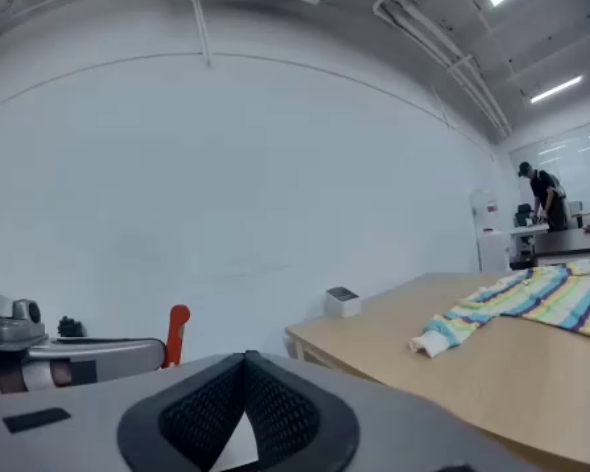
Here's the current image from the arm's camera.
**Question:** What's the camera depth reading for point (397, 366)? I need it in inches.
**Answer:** Point (397, 366) sits about 14.0 in away.

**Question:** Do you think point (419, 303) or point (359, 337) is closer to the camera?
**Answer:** Point (359, 337) is nearer the lens.

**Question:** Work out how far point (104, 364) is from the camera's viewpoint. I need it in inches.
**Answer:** It's roughly 3.0 in from the lens.

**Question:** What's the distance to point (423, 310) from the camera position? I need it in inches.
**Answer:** 24.6 in from the camera.

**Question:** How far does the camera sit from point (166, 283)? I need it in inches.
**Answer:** The camera is 22.8 in from point (166, 283).

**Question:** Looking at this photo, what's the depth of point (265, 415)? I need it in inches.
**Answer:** It's roughly 2.8 in from the lens.

